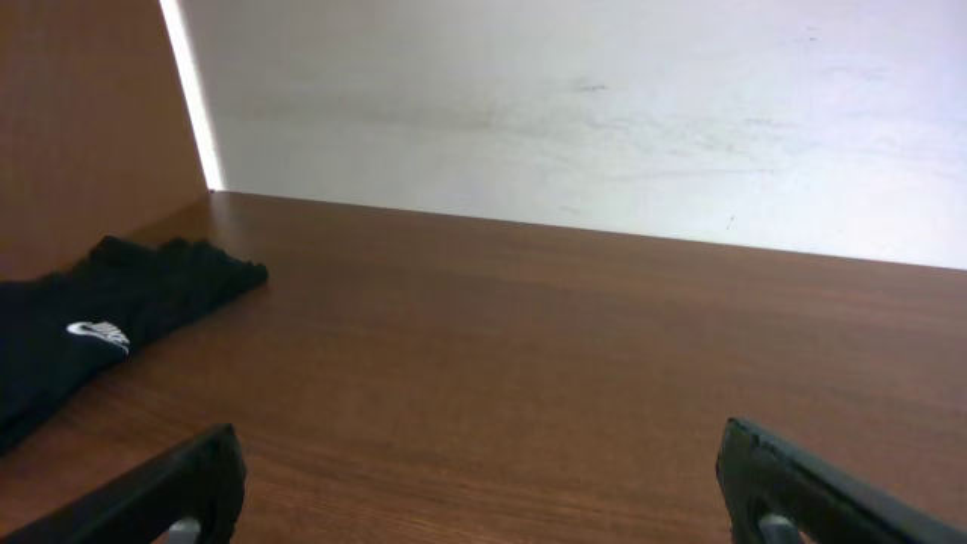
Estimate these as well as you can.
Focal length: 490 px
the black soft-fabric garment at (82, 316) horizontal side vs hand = left
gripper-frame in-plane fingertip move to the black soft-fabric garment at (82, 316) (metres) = 0.31 left, then 0.13 down
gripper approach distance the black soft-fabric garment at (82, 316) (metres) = 0.25
